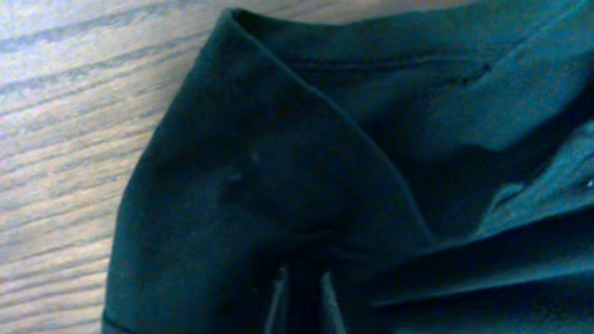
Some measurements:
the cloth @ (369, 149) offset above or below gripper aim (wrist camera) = 33 mm up
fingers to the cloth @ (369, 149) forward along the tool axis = 22 mm
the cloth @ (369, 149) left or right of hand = right
